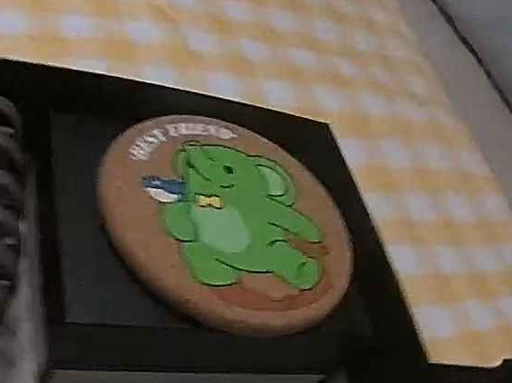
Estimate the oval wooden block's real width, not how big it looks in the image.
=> 3.8 inches
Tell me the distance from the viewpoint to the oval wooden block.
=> 9.4 inches
